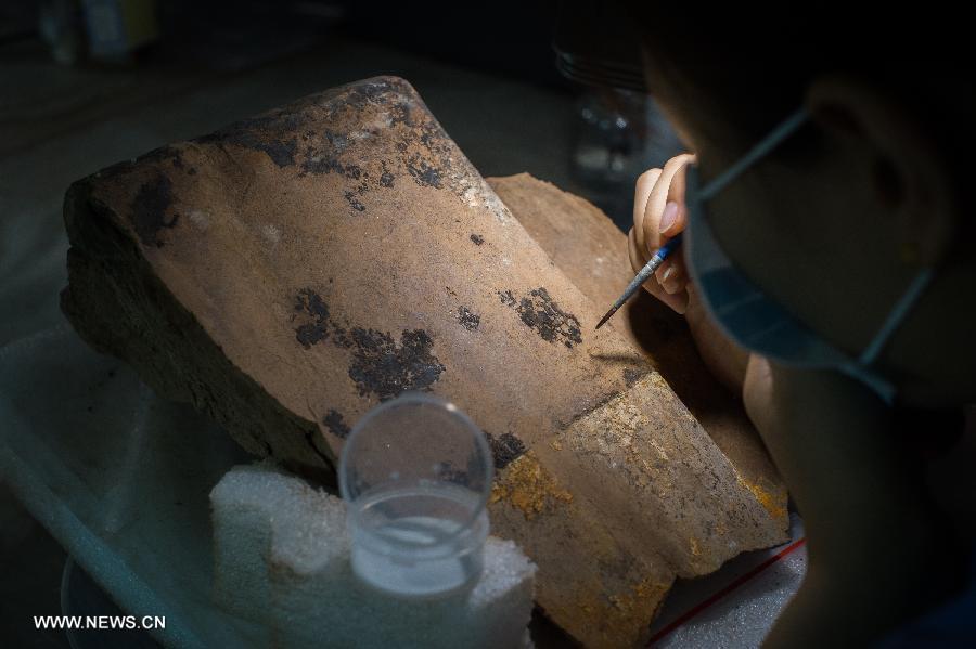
line length the blue face mask at (760,308) to the fine paintbrush at (643,276): 17.4cm
the fine paintbrush at (643,276) width estimate: 0.6cm
breadth of the clear plastic cup at (415,497): 6.6cm
